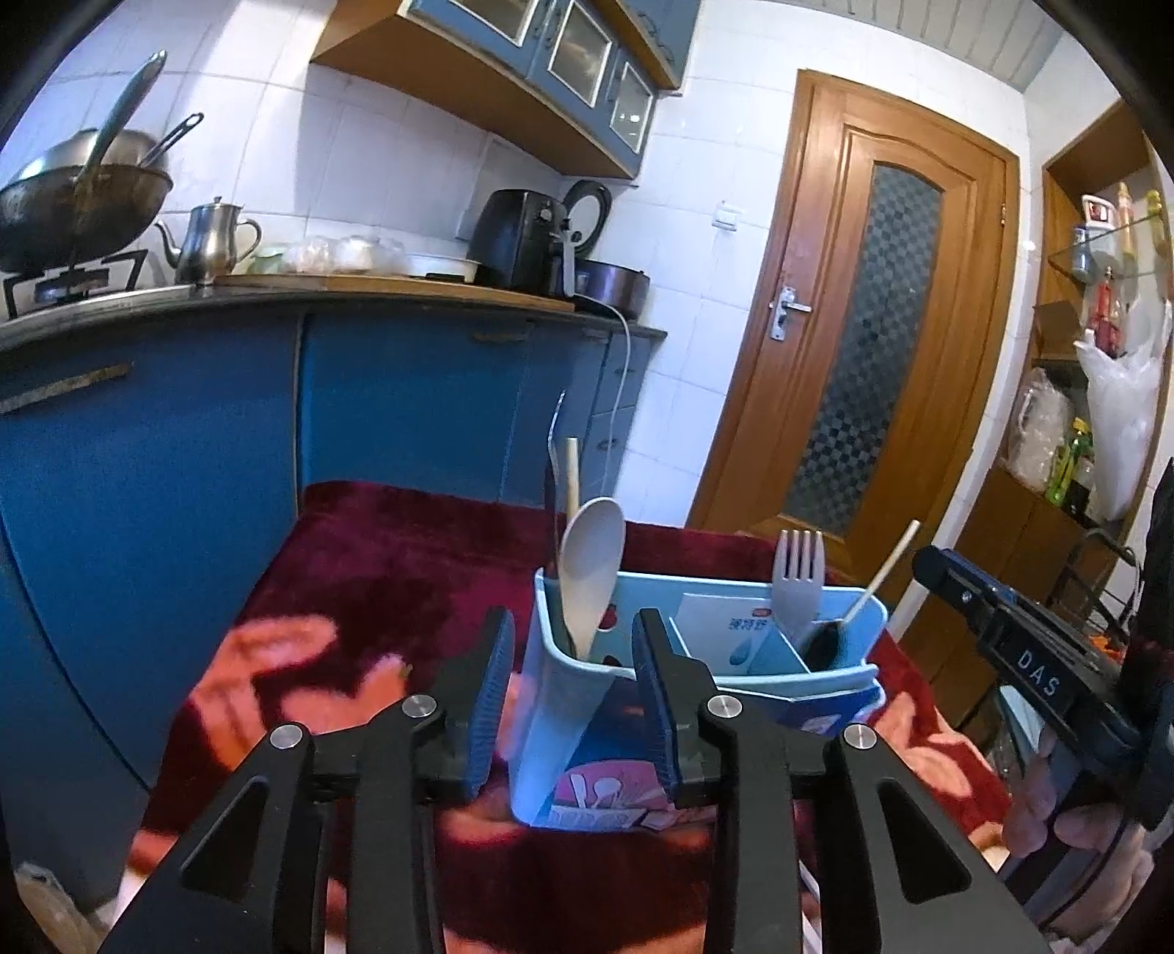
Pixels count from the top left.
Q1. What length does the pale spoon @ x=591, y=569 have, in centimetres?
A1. I make the pale spoon @ x=591, y=569 about 6 cm.

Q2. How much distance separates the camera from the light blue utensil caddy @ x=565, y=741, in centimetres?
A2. Estimated at 15 cm.

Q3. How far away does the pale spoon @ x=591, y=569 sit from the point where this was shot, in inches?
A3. About 7 in from the camera.

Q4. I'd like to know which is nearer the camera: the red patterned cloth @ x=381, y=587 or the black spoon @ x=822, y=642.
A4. The black spoon sits closer.

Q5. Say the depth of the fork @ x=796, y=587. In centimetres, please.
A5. I'd say 20 cm.

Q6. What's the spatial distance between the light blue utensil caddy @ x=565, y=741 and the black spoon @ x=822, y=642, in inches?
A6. It's about 6 in.

